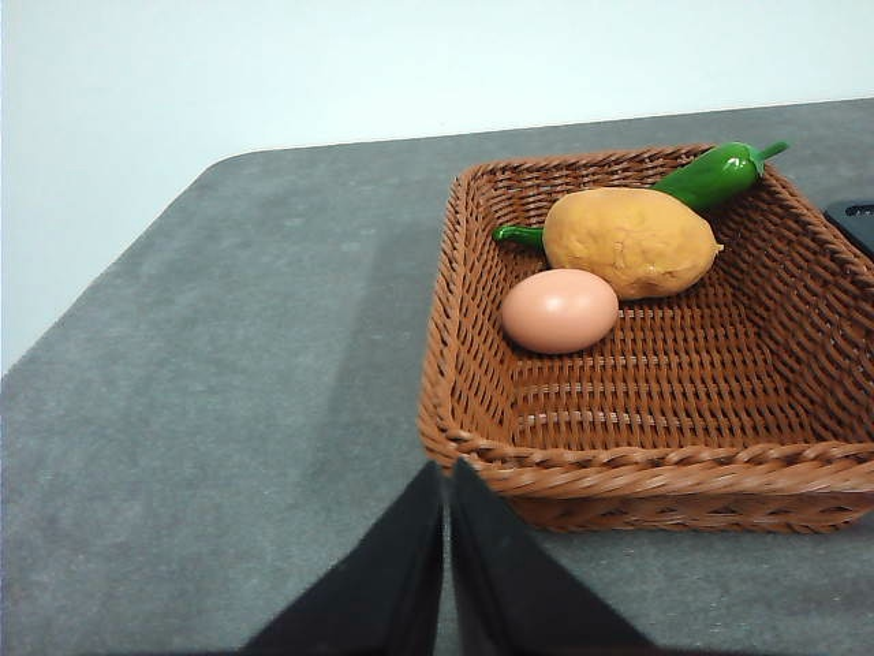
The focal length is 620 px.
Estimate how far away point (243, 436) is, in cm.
31.3
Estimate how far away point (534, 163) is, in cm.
43.0
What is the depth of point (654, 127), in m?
0.665
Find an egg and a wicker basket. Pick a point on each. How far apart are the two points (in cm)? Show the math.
Egg: pixel (560, 310), depth ≈ 30.3 cm
Wicker basket: pixel (720, 410), depth ≈ 28.2 cm
Difference in the image plane ≈ 8.2 cm
Depth difference = 30.3 - 28.2 = 2.1 cm
Straight-line distance = √(difference in the image plane² + depth difference²) = √(8.2² + 2.1²) = 8.5 cm
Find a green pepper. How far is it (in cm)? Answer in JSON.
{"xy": [729, 167], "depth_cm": 36.3}
